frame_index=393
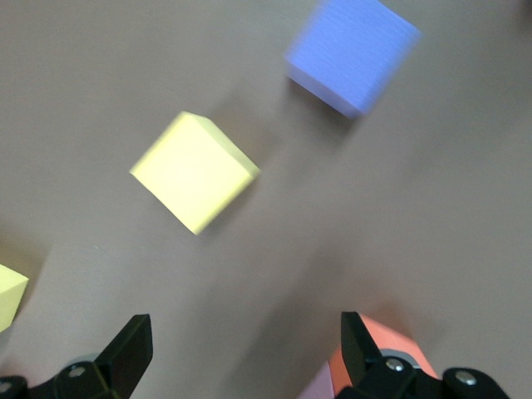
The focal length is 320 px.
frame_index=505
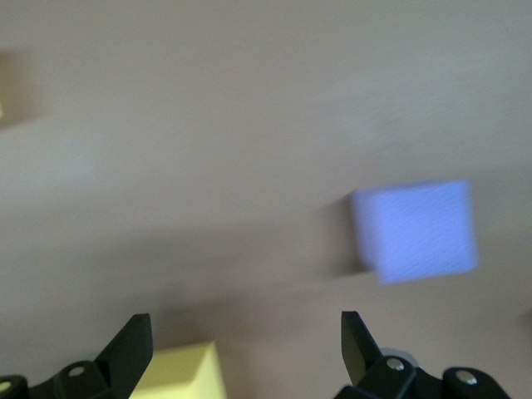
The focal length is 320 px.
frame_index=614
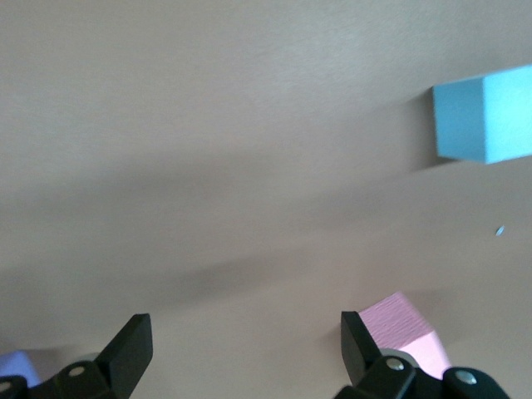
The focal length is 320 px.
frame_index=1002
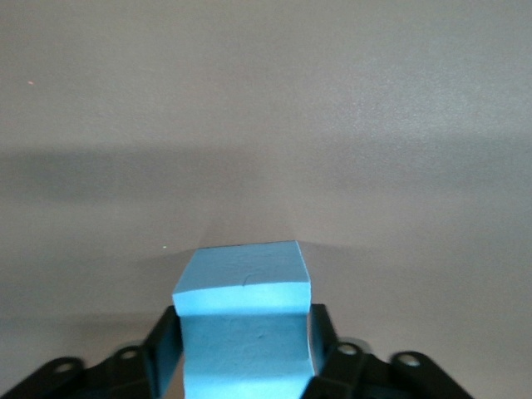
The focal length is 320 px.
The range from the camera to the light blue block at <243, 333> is 14 cm.
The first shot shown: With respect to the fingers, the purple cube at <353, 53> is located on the right.
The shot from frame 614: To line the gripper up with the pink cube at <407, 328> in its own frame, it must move 6 cm down.
